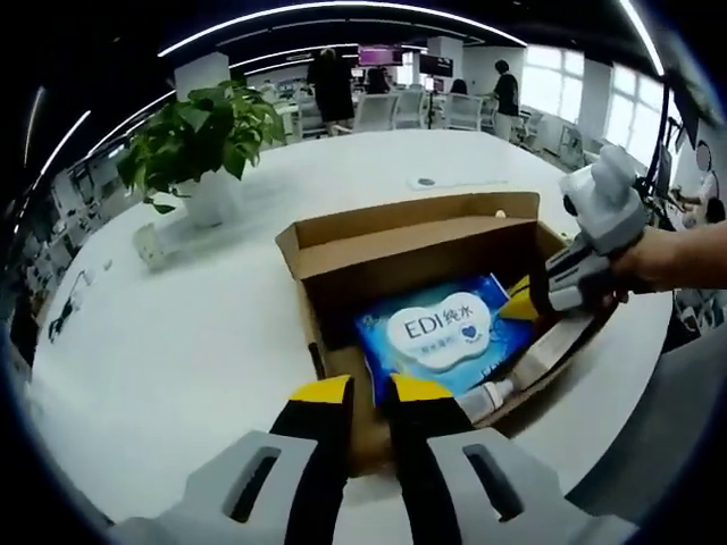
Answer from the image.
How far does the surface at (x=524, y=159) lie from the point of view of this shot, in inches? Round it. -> 28 in.
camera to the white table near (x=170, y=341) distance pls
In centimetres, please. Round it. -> 24 cm from the camera.
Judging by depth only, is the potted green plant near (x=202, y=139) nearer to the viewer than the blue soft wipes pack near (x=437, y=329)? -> nope
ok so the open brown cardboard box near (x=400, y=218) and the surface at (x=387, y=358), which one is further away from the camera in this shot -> My answer is the open brown cardboard box near (x=400, y=218).
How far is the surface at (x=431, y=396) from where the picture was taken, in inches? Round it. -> I'd say 3 in.
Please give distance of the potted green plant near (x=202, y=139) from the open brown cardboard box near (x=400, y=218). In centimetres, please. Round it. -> Straight line: 36 cm.
